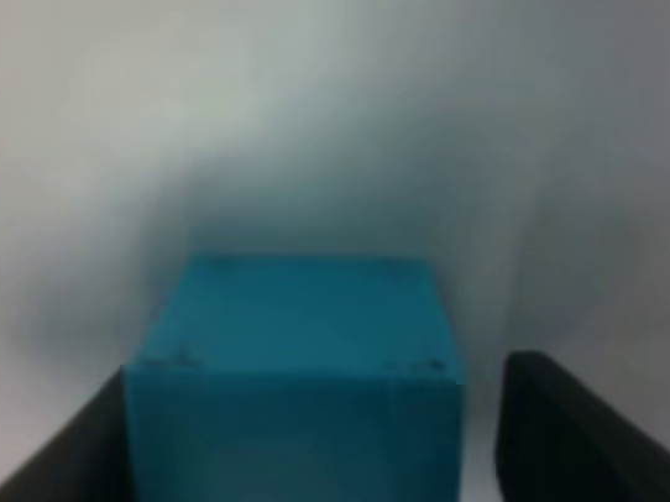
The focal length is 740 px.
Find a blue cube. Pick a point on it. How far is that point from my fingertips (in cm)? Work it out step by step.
Where the fingertips would meet: at (324, 402), depth ~ 12.0 cm
Blue cube: at (298, 380), depth ~ 9.0 cm
Ahead = object depth - fingertip depth = 9.0 - 12.0 = -3.0 cm
Right of the fingertips ~ -0.4 cm
Down from the fingertips ~ -1.0 cm
Total distance = sqrt(ahead**2 + right**2 + down**2) = sqrt((-3.0)**2 + (-0.4)**2 + (-1.0)**2) = 3.2 cm
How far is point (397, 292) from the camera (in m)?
0.111
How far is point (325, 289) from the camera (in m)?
0.111
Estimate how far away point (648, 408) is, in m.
0.124
